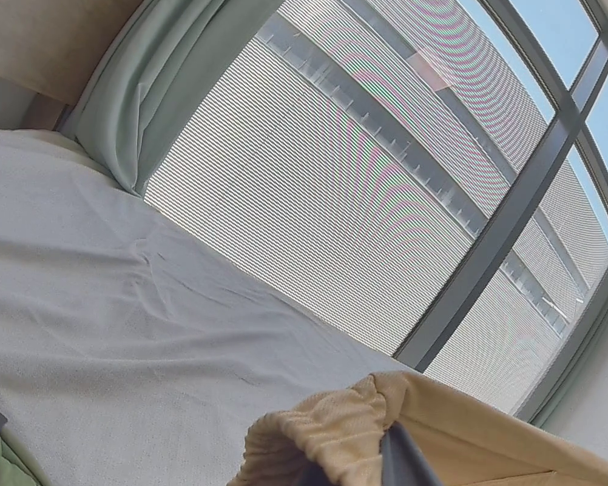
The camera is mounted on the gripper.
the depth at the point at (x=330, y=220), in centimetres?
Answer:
Approximately 117.6 centimetres
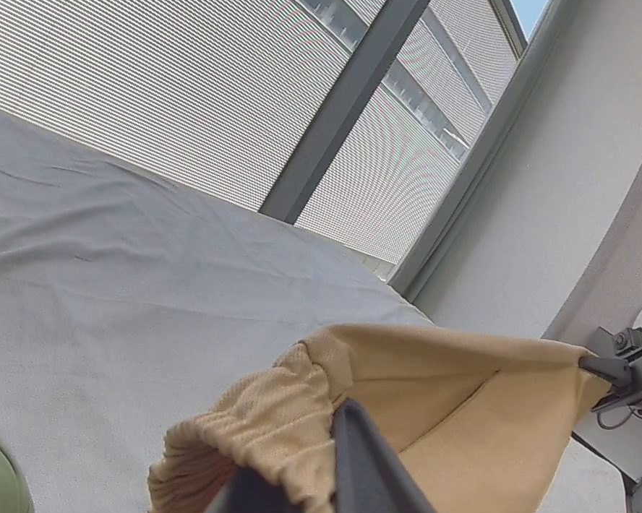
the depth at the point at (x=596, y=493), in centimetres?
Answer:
Approximately 68.6 centimetres
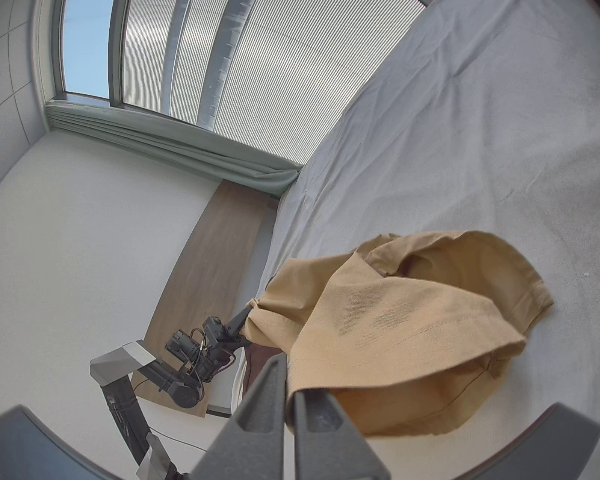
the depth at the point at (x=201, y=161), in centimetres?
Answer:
Approximately 122.4 centimetres
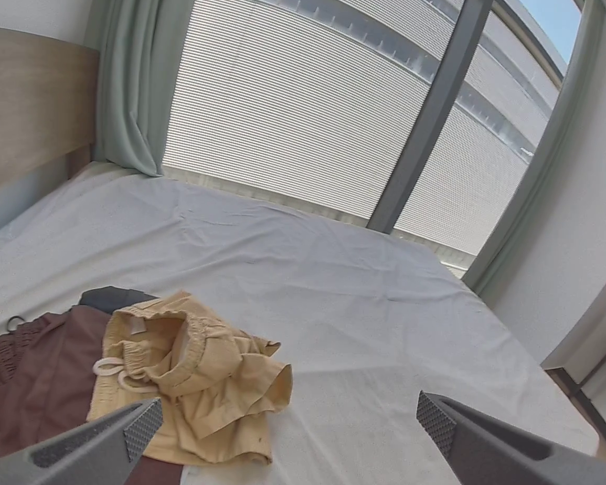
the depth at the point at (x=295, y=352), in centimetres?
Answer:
Approximately 53.3 centimetres
